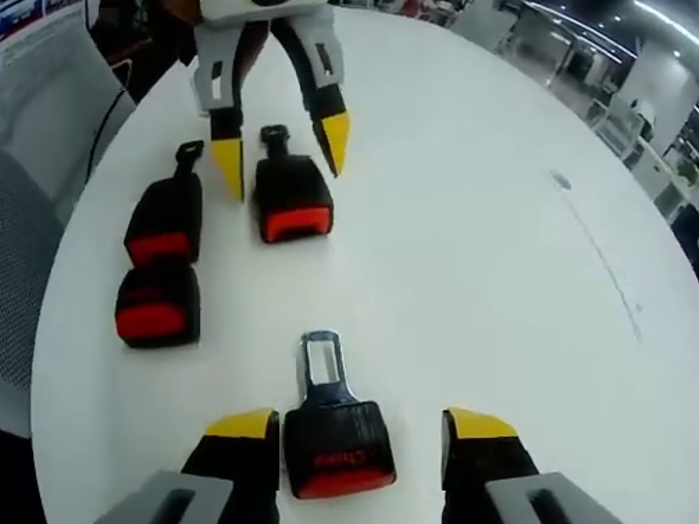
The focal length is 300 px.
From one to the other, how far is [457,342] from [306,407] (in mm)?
112

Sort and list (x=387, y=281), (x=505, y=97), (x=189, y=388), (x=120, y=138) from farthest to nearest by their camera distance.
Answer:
(x=505, y=97) → (x=120, y=138) → (x=387, y=281) → (x=189, y=388)

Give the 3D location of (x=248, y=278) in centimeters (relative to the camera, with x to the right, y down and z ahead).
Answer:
(-6.8, 1.0, 19.0)

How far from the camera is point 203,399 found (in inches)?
5.44

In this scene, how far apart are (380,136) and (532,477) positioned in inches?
13.00

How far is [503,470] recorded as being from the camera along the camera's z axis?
0.06m

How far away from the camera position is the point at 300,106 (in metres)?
0.33

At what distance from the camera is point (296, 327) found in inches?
6.91

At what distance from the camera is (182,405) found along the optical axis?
0.437ft

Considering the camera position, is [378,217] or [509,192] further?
[509,192]

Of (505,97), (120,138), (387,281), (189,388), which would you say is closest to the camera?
(189,388)

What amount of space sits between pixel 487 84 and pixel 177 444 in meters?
0.78

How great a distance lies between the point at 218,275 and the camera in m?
0.19

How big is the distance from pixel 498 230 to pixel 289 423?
254 mm

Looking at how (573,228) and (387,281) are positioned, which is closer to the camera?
(387,281)

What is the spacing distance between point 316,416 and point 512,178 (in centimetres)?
35.5

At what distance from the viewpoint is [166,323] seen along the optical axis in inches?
5.27

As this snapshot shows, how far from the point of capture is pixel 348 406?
0.13 m

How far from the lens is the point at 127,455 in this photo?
10.5 centimetres

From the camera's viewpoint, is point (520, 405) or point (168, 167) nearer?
point (520, 405)

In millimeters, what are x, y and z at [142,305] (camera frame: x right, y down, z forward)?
(-113, 21, 131)

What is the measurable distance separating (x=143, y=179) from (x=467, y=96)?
1.711 ft

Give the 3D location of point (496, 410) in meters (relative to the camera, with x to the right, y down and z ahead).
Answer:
(0.099, 0.097, 0.161)
